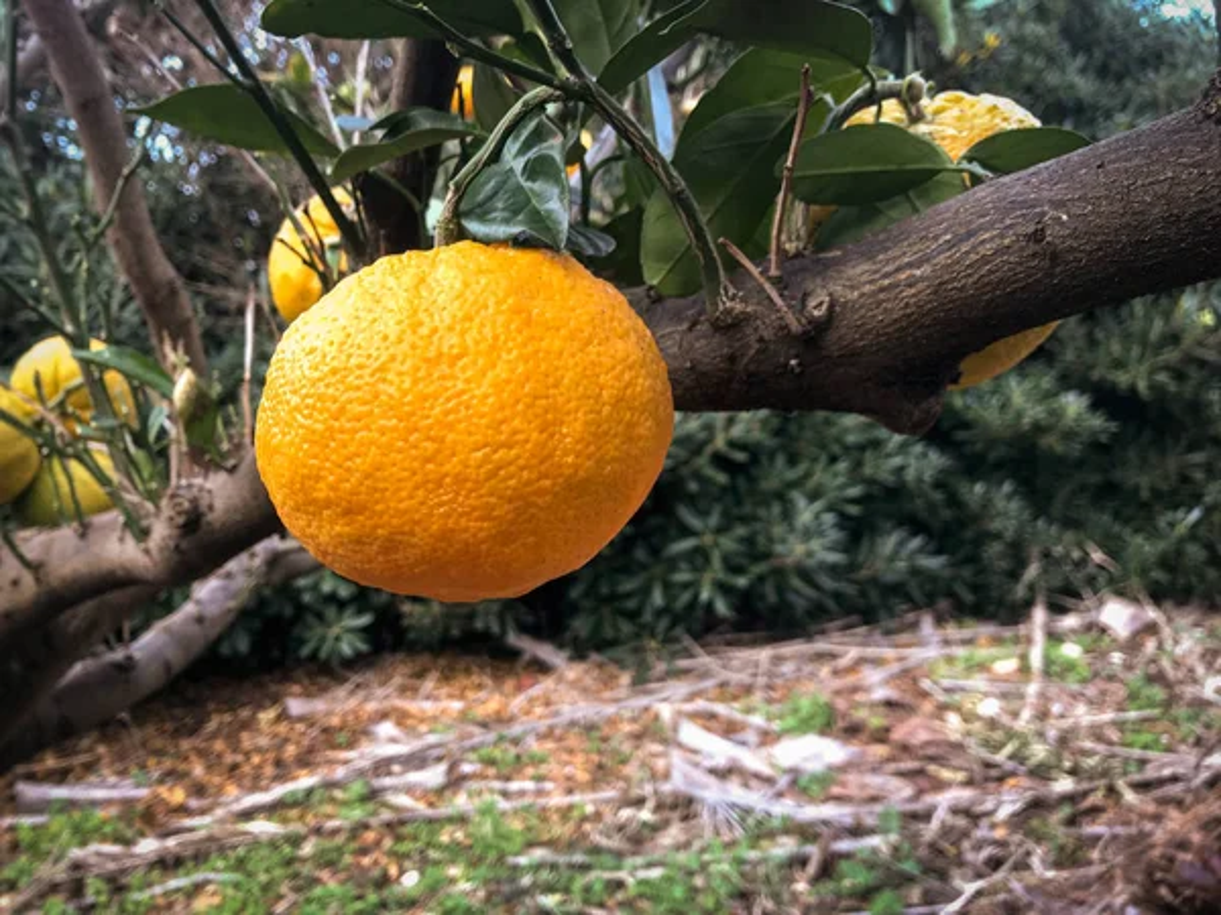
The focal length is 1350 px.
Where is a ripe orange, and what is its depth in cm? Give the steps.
Position in the image: (462, 421)
Endpoints: (259, 462), (666, 381)
Span in the image = √((666 − 259)² + (462 − 381)²) = 415 px
Real span ≈ 8.6 cm
Depth = focal length × real span ÷ span in the image = 1350 × 8.6 ÷ 415 = 28.0 cm
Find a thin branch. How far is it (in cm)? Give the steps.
Position in the image: (790, 173)
Endpoints: (772, 277), (808, 66)
Span in the image = √((808 − 772)² + (277 − 66)²) = 214 px
Real span ≈ 5.0 cm
Depth = focal length × real span ÷ span in the image = 1350 × 5.0 ÷ 214 = 31.5 cm
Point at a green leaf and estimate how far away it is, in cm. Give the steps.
Position in the image: (233, 120)
Endpoints: (131, 108), (338, 149)
Span in the image = √((338 − 131)² + (149 − 108)²) = 211 px
Real span ≈ 5.5 cm
Depth = focal length × real span ÷ span in the image = 1350 × 5.5 ÷ 211 = 35.2 cm
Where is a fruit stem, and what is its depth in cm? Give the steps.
Position in the image: (483, 161)
Endpoints: (434, 245), (542, 86)
Span in the image = √((542 − 434)² + (245 − 86)²) = 192 px
Real span ≈ 4.1 cm
Depth = focal length × real span ÷ span in the image = 1350 × 4.1 ÷ 192 = 28.8 cm
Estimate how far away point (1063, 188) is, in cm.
29.8
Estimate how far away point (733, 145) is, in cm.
34.9
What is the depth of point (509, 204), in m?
0.291
